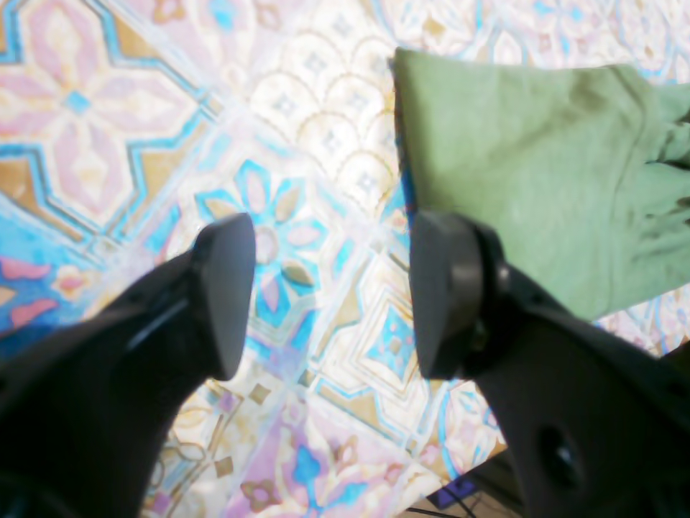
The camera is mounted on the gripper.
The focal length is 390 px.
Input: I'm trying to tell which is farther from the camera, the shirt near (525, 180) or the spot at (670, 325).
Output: spot at (670, 325)
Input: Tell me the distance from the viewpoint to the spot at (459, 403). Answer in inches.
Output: 9.0
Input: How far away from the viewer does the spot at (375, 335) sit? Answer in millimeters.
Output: 206
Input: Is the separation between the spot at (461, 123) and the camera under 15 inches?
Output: Yes
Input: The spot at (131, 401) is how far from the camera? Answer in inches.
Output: 2.8
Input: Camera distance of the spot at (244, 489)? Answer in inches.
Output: 6.7
